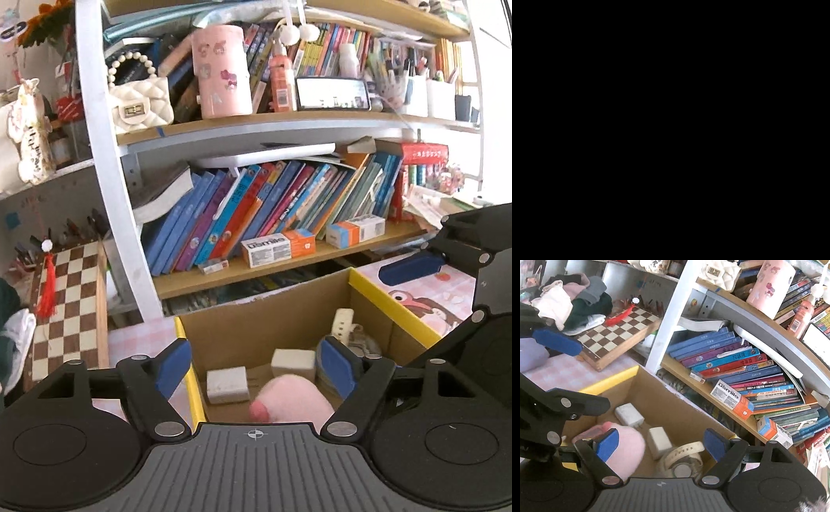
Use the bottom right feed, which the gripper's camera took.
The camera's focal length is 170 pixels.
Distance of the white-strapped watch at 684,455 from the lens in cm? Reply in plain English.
Looks like 25.2 centimetres.
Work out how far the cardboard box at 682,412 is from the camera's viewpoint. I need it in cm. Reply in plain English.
Depth: 31.9 centimetres.
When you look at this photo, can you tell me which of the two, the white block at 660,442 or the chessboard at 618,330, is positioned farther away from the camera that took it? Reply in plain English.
The chessboard, I'd say.
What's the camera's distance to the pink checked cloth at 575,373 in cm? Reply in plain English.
40.1 centimetres, roughly.
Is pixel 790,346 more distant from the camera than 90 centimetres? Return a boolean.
False
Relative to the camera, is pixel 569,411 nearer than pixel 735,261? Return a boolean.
True
